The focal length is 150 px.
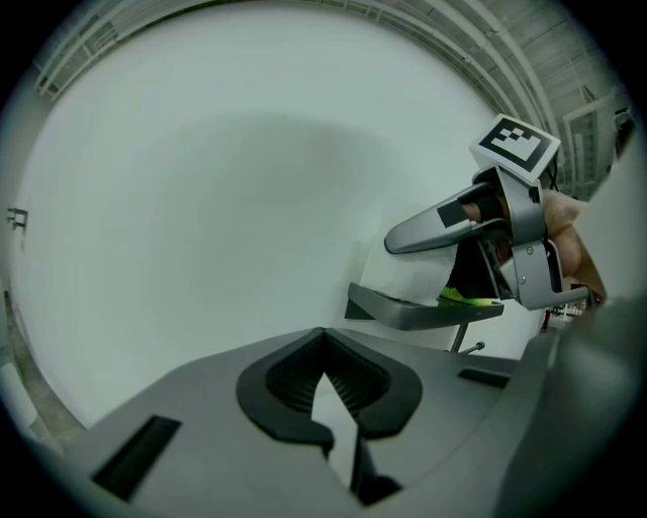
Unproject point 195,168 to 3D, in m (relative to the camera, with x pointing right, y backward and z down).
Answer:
(-0.174, -0.154, -0.123)

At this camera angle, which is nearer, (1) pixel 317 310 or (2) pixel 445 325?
(2) pixel 445 325

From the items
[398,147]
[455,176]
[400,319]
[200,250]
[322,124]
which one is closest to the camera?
[400,319]

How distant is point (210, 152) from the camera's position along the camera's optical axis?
157 mm

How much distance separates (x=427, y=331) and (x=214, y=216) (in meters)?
0.388

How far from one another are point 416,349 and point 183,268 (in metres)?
0.249

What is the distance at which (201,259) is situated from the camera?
16.1 cm

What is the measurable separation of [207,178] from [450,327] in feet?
1.652

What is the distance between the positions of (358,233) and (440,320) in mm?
140

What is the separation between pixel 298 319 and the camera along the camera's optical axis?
189 mm

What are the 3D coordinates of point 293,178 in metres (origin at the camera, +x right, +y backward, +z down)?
(-0.038, -0.183, -0.104)

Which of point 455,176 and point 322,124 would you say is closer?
point 322,124

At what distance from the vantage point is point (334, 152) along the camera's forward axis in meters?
0.193

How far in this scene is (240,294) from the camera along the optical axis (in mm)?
173

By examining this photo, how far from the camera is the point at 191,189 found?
15.5cm

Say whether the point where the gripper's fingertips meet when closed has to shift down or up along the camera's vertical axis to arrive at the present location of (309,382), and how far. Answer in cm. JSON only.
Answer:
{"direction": "down", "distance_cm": 3.0}

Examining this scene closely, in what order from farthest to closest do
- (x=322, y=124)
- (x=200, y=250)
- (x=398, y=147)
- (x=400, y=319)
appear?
1. (x=398, y=147)
2. (x=322, y=124)
3. (x=200, y=250)
4. (x=400, y=319)

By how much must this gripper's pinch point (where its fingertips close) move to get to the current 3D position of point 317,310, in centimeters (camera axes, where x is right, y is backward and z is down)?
(-1.5, -8.4, 1.5)

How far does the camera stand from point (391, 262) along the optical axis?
145mm

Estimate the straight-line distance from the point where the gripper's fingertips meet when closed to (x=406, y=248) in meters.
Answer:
0.091

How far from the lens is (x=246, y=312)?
0.572 ft

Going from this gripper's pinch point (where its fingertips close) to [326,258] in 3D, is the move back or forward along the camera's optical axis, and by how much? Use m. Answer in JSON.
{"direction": "forward", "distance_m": 0.084}

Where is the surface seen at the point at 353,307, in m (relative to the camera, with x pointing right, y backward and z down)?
(0.042, -0.201, 0.067)

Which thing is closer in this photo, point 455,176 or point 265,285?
point 265,285

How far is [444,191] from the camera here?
239 millimetres

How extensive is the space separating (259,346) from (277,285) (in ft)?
0.356

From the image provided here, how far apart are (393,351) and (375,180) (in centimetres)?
21.9
